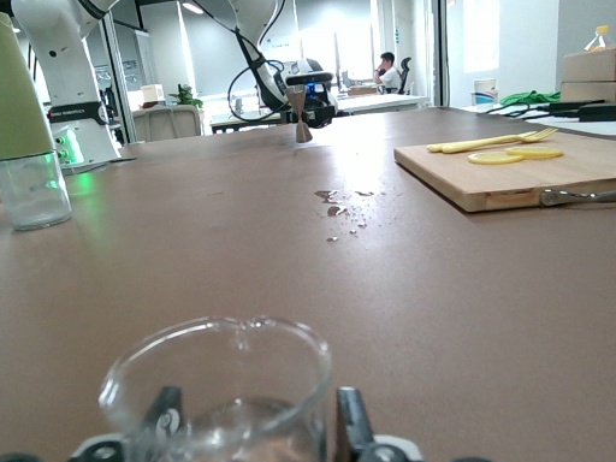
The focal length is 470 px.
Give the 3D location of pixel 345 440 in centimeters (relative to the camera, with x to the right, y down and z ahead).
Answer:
(1.0, 5.8, 12.8)

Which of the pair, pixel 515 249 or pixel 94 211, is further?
pixel 94 211

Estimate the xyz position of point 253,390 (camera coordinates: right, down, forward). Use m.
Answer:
(-0.021, 0.060, 0.172)

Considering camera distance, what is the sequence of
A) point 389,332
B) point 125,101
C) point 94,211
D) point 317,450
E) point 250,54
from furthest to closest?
1. point 125,101
2. point 250,54
3. point 94,211
4. point 389,332
5. point 317,450

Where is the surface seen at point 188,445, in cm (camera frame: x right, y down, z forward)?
(-3.6, 6.5, 13.8)

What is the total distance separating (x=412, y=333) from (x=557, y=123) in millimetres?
887

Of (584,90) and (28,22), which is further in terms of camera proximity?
(584,90)

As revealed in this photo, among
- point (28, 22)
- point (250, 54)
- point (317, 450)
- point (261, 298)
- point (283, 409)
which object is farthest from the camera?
point (250, 54)

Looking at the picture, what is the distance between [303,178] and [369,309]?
41.3cm

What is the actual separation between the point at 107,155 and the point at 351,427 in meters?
1.117

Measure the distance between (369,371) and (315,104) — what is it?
95.1cm

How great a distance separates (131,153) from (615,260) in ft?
4.343

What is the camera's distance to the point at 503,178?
0.435 metres

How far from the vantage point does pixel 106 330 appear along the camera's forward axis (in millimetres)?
258

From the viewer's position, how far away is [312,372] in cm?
19.0

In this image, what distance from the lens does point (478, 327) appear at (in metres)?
0.219

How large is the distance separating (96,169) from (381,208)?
2.814ft

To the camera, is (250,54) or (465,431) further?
(250,54)

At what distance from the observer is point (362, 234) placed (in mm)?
379

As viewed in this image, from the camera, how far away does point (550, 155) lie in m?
0.505

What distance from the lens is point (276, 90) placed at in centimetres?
116.0

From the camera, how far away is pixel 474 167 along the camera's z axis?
49.2cm

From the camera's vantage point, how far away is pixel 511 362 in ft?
0.625
